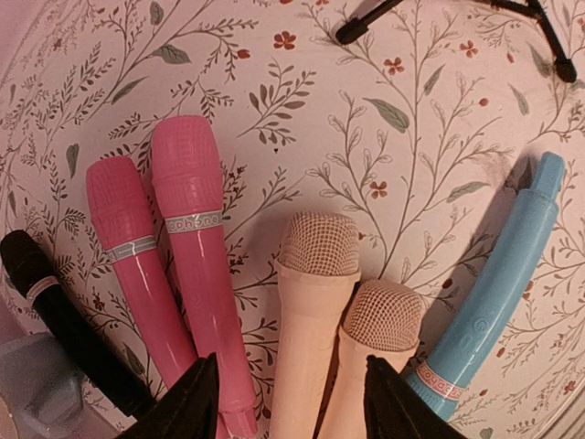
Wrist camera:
the black microphone at (29,267) sideways distance from gripper = 9 inches to the left
gripper advance needed to reach the black microphone at (29,267) = 4 inches
